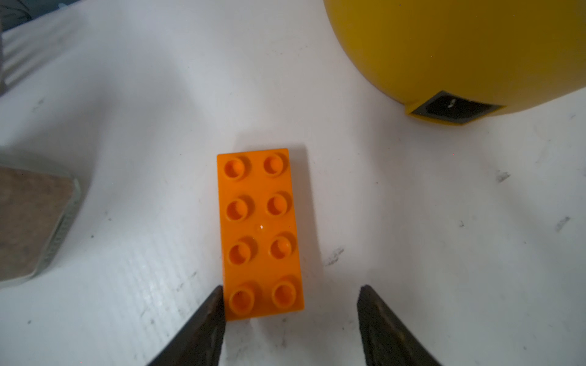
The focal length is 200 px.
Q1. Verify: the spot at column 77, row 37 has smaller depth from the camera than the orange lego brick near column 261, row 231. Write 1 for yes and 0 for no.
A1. 0

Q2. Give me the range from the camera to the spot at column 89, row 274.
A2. It's about 4 inches away.

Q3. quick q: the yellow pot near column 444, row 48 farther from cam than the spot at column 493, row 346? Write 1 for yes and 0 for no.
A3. 0

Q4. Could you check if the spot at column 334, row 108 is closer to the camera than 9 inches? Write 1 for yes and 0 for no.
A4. 1

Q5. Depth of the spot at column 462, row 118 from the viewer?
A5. I'd estimate 4 inches.

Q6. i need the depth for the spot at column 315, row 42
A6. Estimated at 5 inches.

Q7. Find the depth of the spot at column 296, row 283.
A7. Close to 3 inches.

